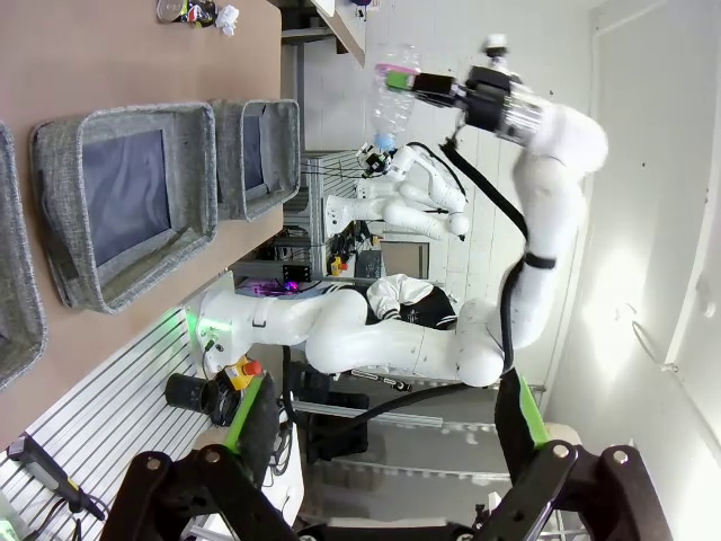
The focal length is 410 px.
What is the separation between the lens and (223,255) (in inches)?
31.01

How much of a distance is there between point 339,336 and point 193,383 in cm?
35.5

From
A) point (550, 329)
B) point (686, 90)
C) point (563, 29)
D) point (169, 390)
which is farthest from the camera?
point (550, 329)

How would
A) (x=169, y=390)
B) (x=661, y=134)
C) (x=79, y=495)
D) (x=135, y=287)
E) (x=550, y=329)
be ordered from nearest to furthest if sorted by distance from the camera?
(x=135, y=287), (x=79, y=495), (x=169, y=390), (x=661, y=134), (x=550, y=329)

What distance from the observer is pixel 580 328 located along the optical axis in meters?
3.112

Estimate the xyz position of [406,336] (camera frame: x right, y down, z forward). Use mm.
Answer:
(90, 124, 843)

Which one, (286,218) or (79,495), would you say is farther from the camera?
(286,218)

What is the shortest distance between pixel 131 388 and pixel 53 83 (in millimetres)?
592

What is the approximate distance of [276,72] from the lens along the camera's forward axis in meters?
0.922

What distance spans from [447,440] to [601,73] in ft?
11.131

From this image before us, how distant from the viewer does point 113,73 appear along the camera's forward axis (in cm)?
41.9

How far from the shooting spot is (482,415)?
3703mm

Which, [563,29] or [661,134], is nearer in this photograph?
[661,134]

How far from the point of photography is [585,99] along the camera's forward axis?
109.52 inches

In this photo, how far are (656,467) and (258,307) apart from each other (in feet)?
7.401

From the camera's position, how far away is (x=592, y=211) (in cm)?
297.4

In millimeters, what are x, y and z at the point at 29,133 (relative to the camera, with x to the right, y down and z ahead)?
(-357, -153, 312)

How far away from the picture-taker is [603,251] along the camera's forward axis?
2.740 m

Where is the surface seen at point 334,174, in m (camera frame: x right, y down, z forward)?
(-0.144, -0.507, 1.979)

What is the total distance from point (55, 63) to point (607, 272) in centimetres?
316.4

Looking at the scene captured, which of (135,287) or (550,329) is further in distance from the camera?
(550,329)

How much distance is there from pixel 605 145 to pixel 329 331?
628 millimetres

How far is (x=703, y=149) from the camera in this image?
56.66 inches
